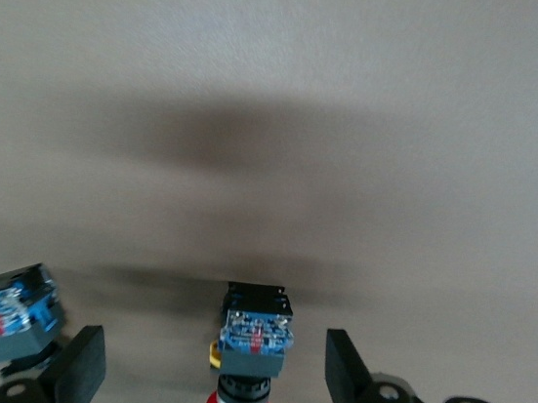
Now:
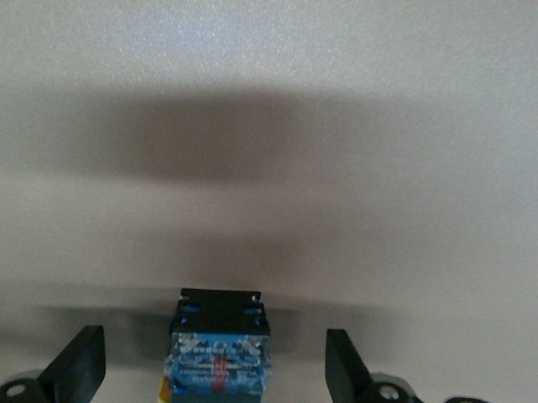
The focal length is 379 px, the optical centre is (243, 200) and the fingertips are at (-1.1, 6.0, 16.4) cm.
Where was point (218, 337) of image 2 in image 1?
[258, 315]
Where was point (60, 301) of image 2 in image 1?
[132, 264]
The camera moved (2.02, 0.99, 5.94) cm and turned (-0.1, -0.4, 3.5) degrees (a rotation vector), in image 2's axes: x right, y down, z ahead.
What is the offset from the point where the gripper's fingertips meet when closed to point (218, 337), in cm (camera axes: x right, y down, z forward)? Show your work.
In image 1: (258, 315)
Lens distortion: small
Without the rotation = (258, 315) rotated by (0.1, 0.4, -3.5) degrees = (268, 313)
Shift in x = 268 - 218 = 50 px
Pixels from centre = 268 - 243 = 25 px
Depth = (focal length · move right - pixels from centre · move ahead) / shift = (379 · 2.02 - 25 · 5.94) / 50 = (765.58 - 148.5) / 50 = 617.08 / 50 = 12.3 cm
Right of the camera = (x - centre x) · depth / focal length = (218 - 243) · 12.3 / 379 = -0.8 cm
Down from the camera = (y - centre y) · depth / focal length = (337 - 200) · 12.3 / 379 = 4.4 cm
Offset = (right, down, depth) - fingertips = (-0.8, 4.4, 12.3) - (-1.1, 6.0, 16.4) = (0.3, -1.6, -4.1) cm
If I closed now, would that point be between the fingertips? no
